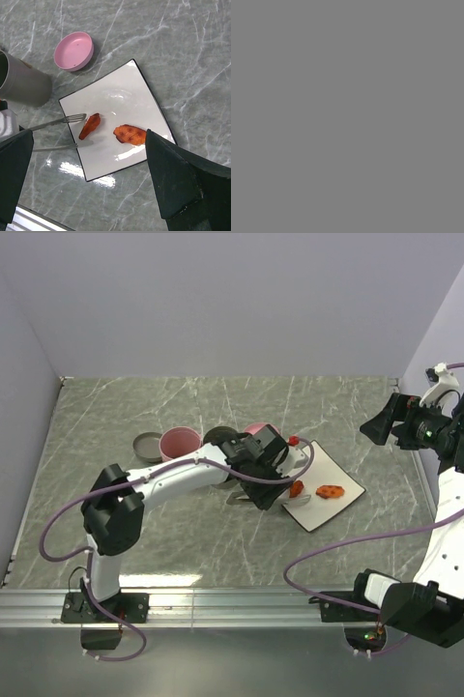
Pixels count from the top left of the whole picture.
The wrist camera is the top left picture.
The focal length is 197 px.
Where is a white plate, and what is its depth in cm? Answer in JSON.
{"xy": [126, 91], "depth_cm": 44.9}
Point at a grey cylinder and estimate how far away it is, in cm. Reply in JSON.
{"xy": [19, 83], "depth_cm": 43.6}
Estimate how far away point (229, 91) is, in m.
0.38
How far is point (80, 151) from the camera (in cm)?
46.5
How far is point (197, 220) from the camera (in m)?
0.07
